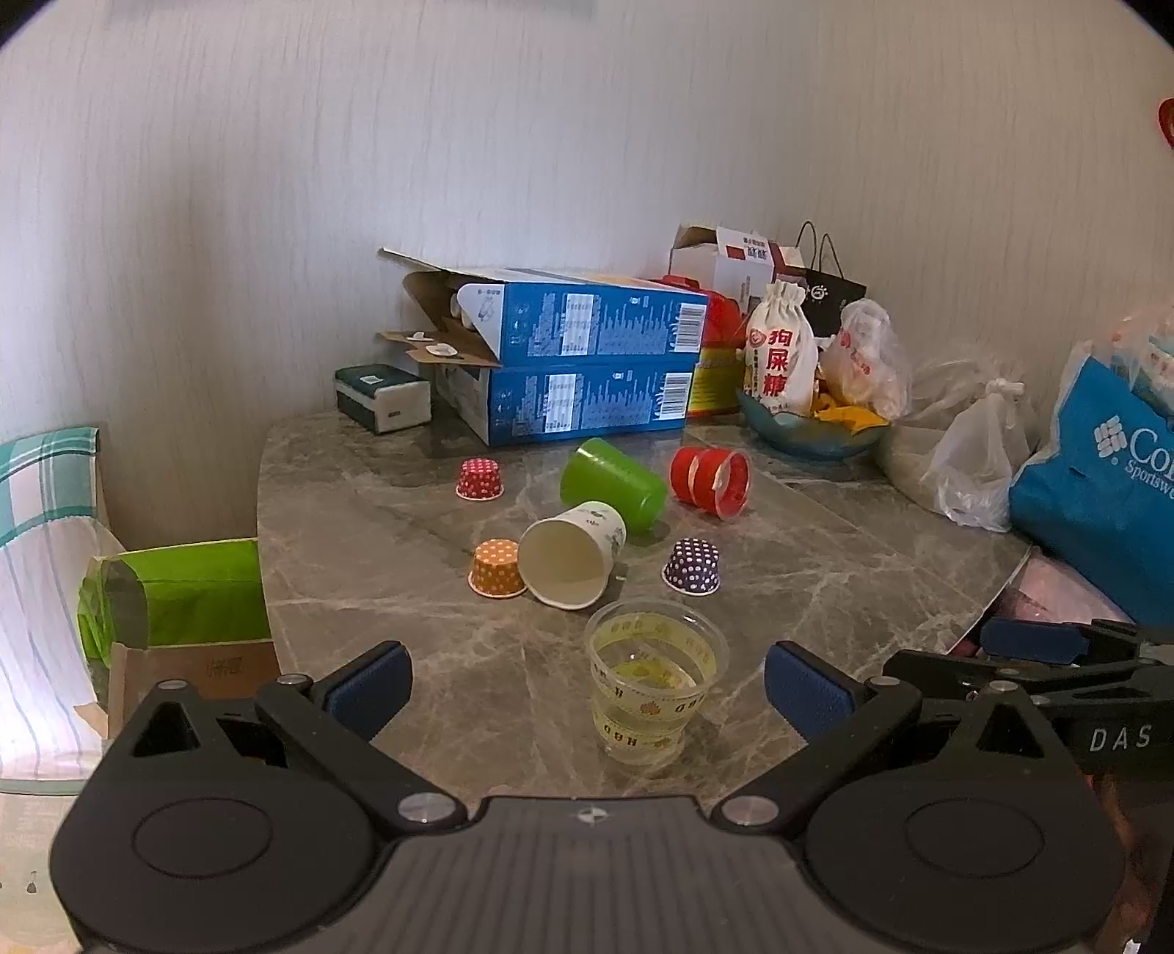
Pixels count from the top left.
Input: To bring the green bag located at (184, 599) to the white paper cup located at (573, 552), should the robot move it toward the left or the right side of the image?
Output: right
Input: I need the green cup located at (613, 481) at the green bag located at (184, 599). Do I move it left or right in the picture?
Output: left
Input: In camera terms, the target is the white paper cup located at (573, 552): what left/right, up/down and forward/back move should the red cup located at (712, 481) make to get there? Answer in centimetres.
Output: left: 13.5 / down: 6.1 / back: 14.1
